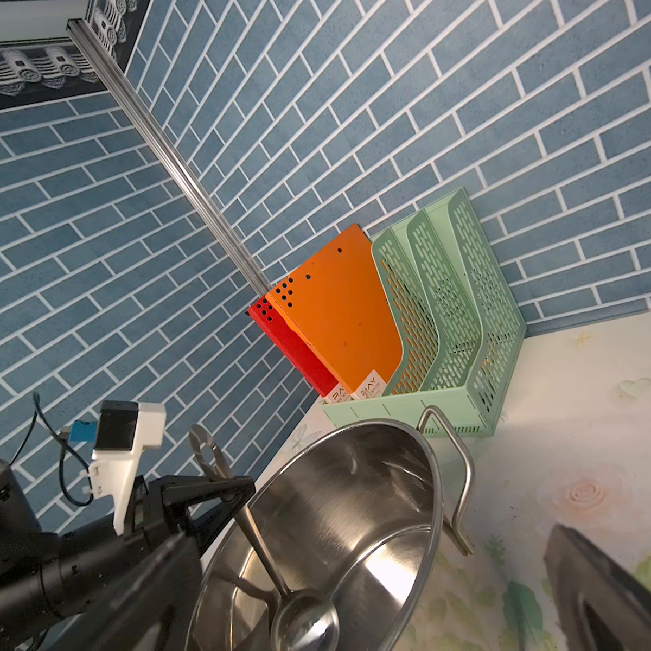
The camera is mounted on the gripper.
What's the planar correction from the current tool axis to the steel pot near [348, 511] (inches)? Shift 0.8in to the left and 11.8in down.
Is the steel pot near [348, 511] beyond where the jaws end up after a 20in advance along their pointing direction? Nope
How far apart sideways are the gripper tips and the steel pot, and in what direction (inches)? Estimate: 0.8in to the left.
